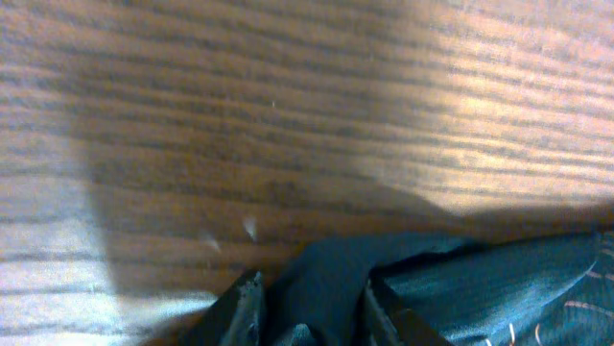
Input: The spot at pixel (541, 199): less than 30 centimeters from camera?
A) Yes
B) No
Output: A
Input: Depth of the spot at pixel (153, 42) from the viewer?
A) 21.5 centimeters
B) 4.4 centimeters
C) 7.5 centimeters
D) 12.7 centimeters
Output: C
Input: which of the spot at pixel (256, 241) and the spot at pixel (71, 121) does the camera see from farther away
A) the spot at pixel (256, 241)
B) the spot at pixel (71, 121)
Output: A
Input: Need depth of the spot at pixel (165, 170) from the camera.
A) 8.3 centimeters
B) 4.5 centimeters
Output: A
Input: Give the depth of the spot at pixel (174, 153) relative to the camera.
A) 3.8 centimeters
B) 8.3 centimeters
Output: B
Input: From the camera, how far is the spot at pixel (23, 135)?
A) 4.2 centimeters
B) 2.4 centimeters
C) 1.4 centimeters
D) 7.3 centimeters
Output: D
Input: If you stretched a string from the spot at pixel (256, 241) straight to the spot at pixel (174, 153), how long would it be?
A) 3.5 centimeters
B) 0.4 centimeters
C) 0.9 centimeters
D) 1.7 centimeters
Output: A
